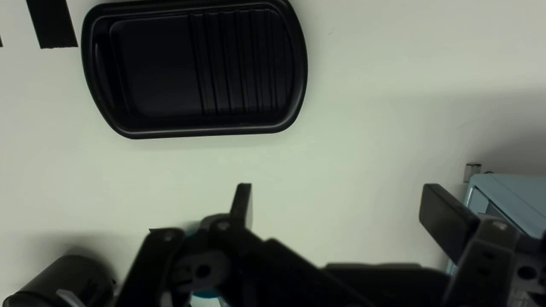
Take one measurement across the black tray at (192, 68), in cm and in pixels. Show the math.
Physical size ≈ 25.8 cm
Edges: (84, 72), (307, 62)
Size in pixels = √((307 - 84)² + (72 - 62)²) = 223 px
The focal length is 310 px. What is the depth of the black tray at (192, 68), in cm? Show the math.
Distance = focal length · physical size / size in pixels = 310 · 25.8 / 223 = 35.9 cm
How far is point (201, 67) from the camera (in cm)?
37.9
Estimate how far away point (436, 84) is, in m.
0.367
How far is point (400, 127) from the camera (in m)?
0.389
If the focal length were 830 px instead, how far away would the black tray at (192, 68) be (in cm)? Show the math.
Distance = focal length · physical size / size in pixels = 830 · 25.8 / 223 = 96.0 cm
